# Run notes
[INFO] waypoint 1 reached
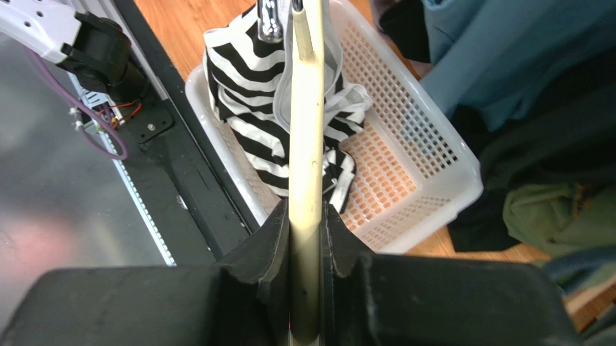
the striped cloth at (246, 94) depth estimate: 346 millimetres
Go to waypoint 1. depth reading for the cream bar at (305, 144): 112 millimetres
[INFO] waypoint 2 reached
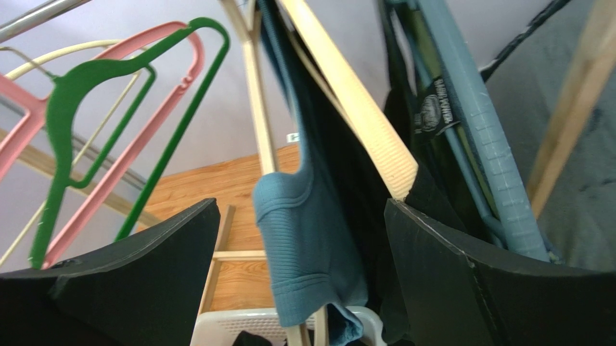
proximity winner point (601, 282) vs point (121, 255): point (601, 282)
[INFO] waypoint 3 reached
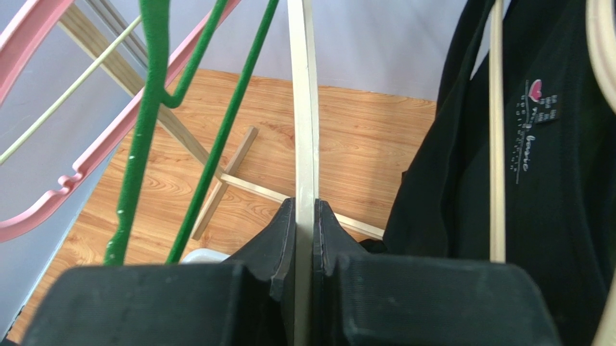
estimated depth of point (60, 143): 663 millimetres
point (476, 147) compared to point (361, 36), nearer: point (476, 147)
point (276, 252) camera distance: 85 millimetres
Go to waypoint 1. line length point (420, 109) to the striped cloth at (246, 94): 228 millimetres
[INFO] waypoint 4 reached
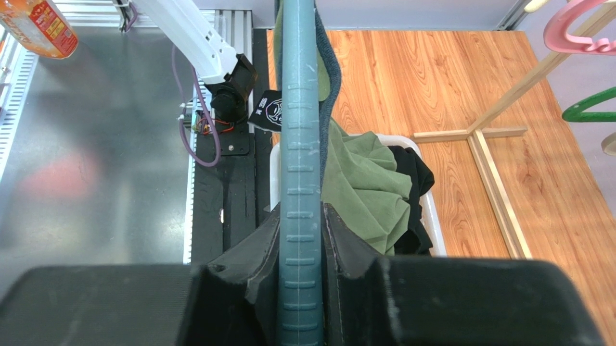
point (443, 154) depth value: 672 millimetres
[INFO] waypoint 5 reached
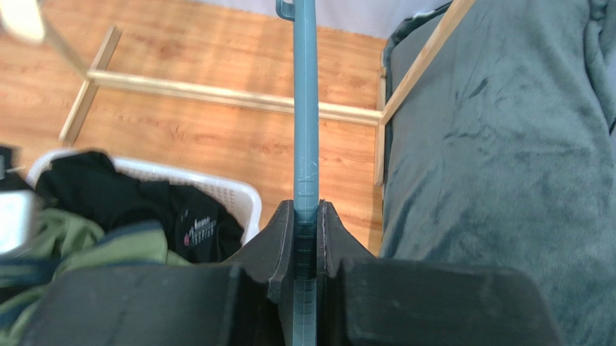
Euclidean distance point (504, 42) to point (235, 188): 461 millimetres
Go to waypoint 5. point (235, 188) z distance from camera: 478 millimetres
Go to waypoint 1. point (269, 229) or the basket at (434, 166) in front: point (269, 229)
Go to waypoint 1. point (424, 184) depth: 464 millimetres
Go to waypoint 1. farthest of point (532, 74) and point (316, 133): point (532, 74)
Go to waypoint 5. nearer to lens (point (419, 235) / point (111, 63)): point (419, 235)
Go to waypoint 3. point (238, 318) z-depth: 34 millimetres
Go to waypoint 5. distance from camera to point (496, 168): 390 millimetres
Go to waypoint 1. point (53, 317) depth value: 31 millimetres
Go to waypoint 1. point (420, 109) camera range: 410 millimetres
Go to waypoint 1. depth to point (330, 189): 450 millimetres
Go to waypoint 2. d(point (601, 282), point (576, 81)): 491 millimetres
